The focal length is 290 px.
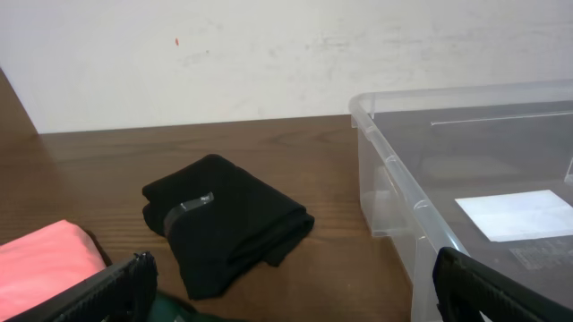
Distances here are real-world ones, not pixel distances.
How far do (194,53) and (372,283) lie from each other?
0.493m

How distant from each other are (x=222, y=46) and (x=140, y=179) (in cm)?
28.0

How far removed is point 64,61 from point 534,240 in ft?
2.551

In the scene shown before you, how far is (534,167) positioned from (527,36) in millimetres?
312

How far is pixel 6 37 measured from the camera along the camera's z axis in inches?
20.78

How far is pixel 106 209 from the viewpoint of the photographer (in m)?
0.387

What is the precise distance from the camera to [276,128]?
578 mm

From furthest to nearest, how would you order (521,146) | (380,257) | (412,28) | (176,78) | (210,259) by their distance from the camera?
(176,78) → (412,28) → (521,146) → (380,257) → (210,259)

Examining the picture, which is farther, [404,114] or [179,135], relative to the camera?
[179,135]

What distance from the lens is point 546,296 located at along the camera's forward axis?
24.8 cm

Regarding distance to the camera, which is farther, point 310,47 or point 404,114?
point 310,47

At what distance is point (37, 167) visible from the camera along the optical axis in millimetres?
497

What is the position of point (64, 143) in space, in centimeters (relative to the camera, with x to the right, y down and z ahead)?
(-45.1, -3.6, 57.6)

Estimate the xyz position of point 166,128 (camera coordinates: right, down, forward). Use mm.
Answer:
(-258, -69, 608)

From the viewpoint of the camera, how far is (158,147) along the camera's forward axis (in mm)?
537

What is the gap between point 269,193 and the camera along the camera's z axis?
12.85 inches

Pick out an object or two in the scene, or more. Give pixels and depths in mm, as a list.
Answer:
- pink garment (45,264): 277 mm
- pale wall (269,54): 547 mm
- folded black garment (228,224): 281 mm

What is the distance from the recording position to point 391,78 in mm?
574
